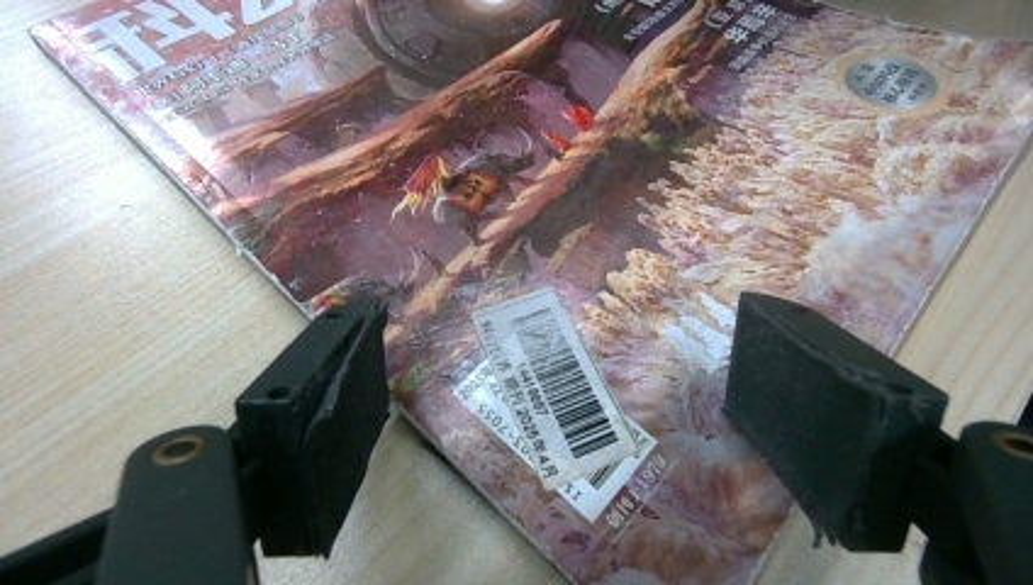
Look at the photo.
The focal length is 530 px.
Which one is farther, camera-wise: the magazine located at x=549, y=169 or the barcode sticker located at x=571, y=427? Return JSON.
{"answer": "magazine"}
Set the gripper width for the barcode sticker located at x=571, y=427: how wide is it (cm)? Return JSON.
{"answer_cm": 1.9}
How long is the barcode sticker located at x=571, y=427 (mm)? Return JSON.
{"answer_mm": 39}
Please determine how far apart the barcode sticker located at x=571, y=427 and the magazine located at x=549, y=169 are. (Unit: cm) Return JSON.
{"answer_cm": 6.8}
